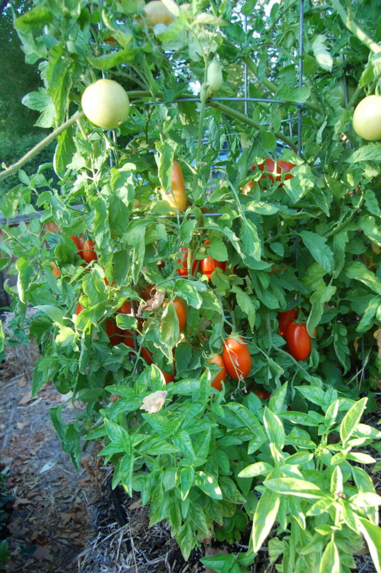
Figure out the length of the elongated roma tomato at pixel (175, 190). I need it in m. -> 0.078
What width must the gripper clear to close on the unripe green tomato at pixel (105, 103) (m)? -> 0.060
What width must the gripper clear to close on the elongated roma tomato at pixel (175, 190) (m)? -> 0.036
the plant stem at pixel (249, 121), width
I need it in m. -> 0.011
